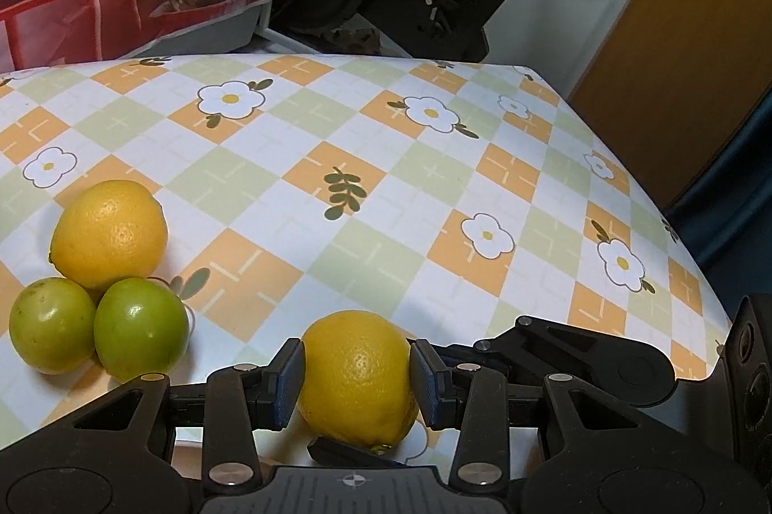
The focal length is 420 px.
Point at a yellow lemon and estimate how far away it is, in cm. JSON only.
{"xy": [357, 379], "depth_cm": 14.8}
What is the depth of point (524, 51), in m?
1.193
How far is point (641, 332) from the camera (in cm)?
27.7
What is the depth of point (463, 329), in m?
0.244
